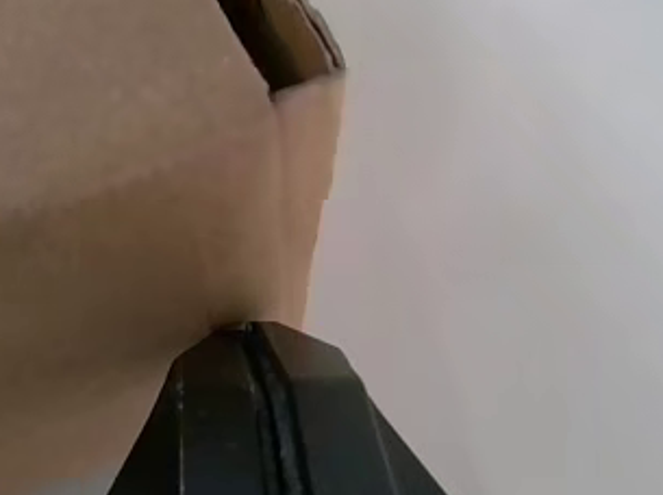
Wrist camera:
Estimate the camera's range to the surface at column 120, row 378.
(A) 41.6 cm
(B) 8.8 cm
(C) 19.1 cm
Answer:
B
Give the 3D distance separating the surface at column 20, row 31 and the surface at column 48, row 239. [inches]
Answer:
0.7 in
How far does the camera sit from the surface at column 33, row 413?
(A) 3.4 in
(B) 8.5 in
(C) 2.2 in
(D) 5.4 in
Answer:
A
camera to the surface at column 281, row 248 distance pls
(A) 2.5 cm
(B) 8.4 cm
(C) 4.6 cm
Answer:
B
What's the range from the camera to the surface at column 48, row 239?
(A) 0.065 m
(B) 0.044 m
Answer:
A
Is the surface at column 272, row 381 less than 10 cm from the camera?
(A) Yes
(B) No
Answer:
A
